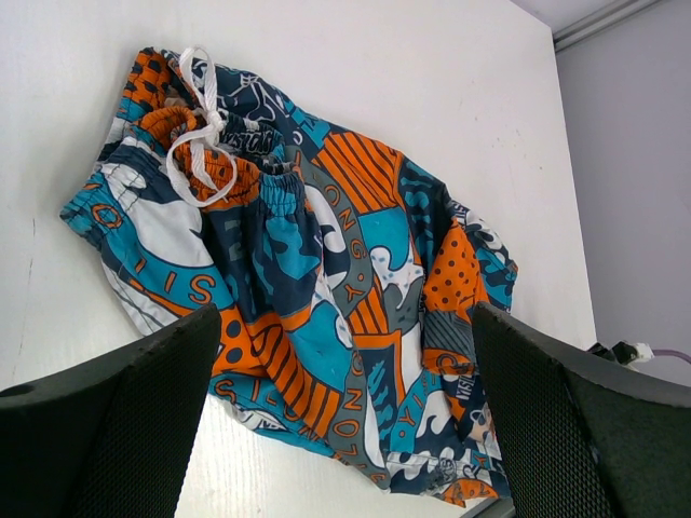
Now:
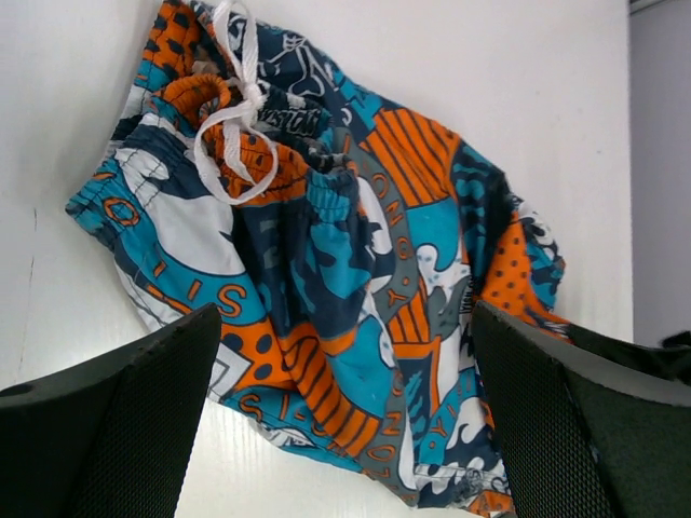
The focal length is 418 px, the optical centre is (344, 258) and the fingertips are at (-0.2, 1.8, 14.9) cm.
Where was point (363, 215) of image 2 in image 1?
[310, 211]
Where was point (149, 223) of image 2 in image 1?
[130, 225]
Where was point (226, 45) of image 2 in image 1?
[190, 82]
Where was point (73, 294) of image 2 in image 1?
[66, 289]
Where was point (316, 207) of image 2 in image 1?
[269, 204]
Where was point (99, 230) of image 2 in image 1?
[88, 232]
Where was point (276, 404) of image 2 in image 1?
[249, 387]
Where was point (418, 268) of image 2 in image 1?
[372, 266]
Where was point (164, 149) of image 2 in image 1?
[142, 164]
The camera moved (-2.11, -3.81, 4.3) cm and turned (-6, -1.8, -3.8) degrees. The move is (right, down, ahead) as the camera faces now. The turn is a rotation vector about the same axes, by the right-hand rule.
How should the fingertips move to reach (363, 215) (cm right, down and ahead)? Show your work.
In image 1: (310, 211)
Lens distortion: small
Without the rotation = (310, 211) rotated by (6, 1.8, 3.8) degrees = (327, 164)
Disparity in y = 164 − 215 = -51 px
Pixels from centre = 164 − 258 = -94 px
Depth = (focal length × move down − pixels from centre × move ahead) ÷ disparity = (418 × (-3.81) − (-94) × 4.3) ÷ (-51) = (-1592.58 − (-404.2)) ÷ (-51) = -1188.38 ÷ (-51) = 23.3 cm
Right of the camera = (x − centre x) × depth ÷ focal length = (363 − 344) × 23.3 ÷ 418 = 1.1 cm
Down from the camera = (y − centre y) × depth ÷ focal length = (215 − 258) × 23.3 ÷ 418 = -2.4 cm
Offset = (right, down, depth) − fingertips = (1.1, -2.4, 23.3) − (-0.2, 1.8, 14.9) = (1.3, -4.2, 8.4) cm
Would the fingertips close on that exact spot? no
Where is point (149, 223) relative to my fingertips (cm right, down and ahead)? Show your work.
In image 1: (130, 225)
Lens distortion: small
Without the rotation = (130, 225) rotated by (6, 1.8, 3.8) degrees = (147, 168)
Disparity in y = 168 − 223 = -55 px
Pixels from centre = 168 − 258 = -90 px
Depth = (focal length × move down − pixels from centre × move ahead) ÷ disparity = (418 × (-3.81) − (-90) × 4.3) ÷ (-55) = (-1592.58 − (-387)) ÷ (-55) = -1205.58 ÷ (-55) = 21.9 cm
Right of the camera = (x − centre x) × depth ÷ focal length = (149 − 344) × 21.9 ÷ 418 = -10.2 cm
Down from the camera = (y − centre y) × depth ÷ focal length = (223 − 258) × 21.9 ÷ 418 = -1.8 cm
Offset = (right, down, depth) − fingertips = (-10.2, -1.8, 21.9) − (-0.2, 1.8, 14.9) = (-10.0, -3.6, 7.0) cm
Would the fingertips close on that exact spot? no
